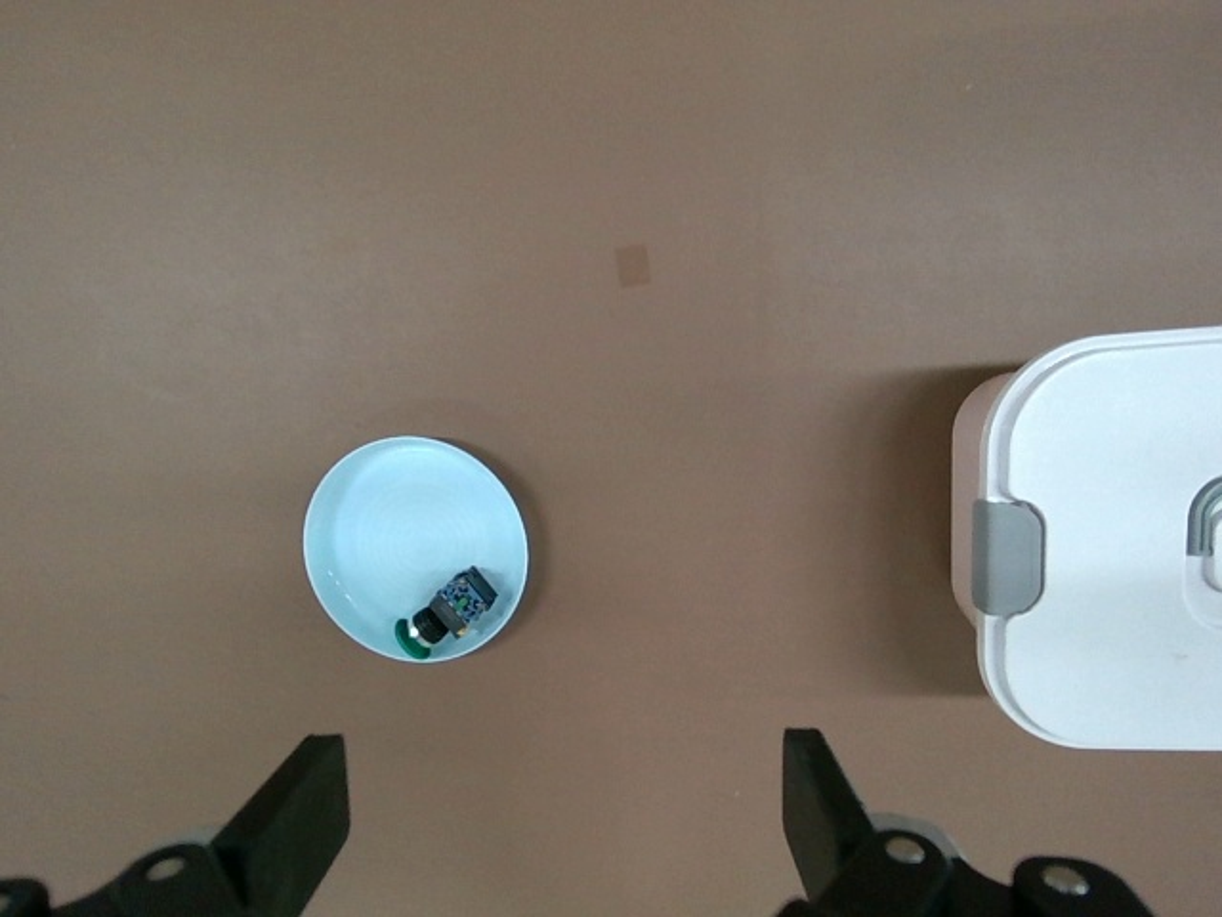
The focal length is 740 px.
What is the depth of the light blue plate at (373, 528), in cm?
58.4
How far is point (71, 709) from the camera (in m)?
0.660
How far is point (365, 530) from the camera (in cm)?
60.3
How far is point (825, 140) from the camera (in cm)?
52.3
